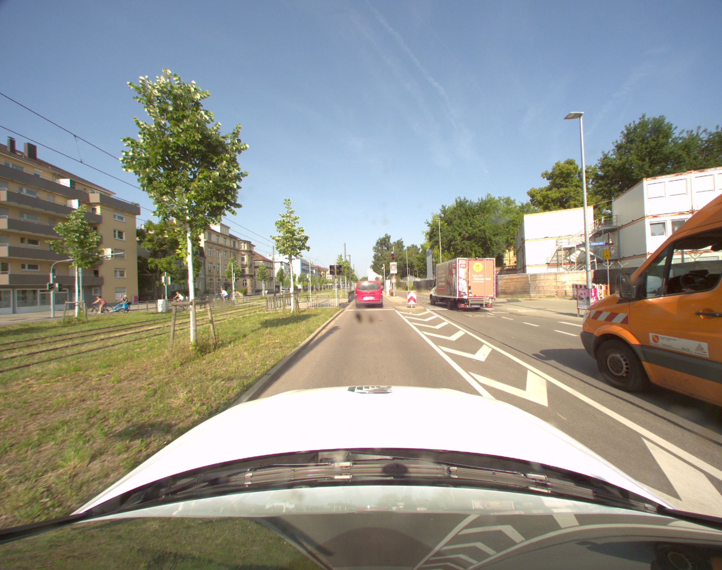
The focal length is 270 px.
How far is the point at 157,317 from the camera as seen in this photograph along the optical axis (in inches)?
667

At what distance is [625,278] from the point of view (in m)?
3.47

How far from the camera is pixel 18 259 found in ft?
94.5

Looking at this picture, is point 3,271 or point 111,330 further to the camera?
point 3,271

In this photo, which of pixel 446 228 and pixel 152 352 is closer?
pixel 152 352

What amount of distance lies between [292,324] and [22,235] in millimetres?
39989

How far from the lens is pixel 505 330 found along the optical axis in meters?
8.86

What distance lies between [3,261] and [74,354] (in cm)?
3624

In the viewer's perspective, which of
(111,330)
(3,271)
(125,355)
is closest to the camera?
(125,355)

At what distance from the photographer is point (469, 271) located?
14.5 m

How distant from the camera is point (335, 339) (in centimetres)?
770

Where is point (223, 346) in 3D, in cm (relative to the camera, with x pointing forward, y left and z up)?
(666, 352, -155)

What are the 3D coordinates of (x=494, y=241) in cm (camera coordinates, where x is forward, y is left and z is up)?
(4298, -2039, 657)

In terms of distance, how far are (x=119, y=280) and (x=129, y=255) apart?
414 cm

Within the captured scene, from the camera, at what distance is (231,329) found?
10.0 m

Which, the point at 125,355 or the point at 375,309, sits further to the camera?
the point at 375,309

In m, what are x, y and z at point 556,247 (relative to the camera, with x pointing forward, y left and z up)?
(28.71, -20.23, 3.72)

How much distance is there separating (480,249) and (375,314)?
34235 mm

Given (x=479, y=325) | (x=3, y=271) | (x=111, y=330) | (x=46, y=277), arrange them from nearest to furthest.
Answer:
(x=479, y=325) → (x=111, y=330) → (x=3, y=271) → (x=46, y=277)

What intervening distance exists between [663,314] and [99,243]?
74.7ft

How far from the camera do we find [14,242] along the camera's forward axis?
2857cm

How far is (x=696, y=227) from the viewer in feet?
9.56

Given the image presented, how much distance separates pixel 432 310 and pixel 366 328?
7307 millimetres
